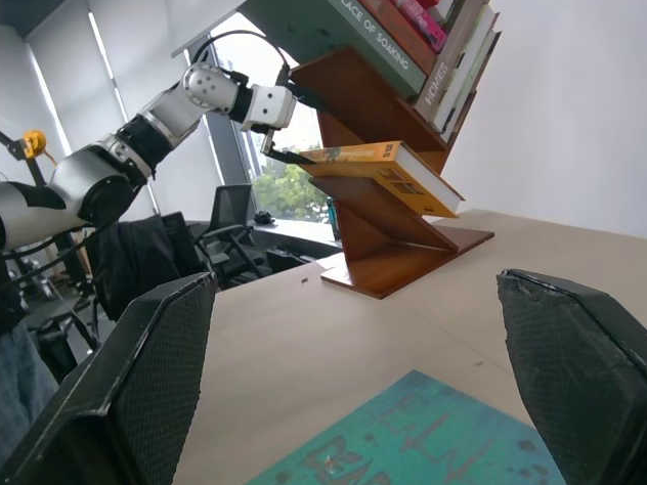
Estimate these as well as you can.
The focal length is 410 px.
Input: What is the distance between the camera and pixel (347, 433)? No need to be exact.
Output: 13 in.
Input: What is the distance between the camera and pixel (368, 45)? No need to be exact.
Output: 20 in.
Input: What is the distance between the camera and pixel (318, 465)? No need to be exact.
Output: 12 in.
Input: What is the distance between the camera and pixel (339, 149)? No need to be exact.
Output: 22 in.
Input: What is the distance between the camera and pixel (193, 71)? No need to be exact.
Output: 19 in.
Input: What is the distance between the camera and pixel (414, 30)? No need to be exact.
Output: 22 in.
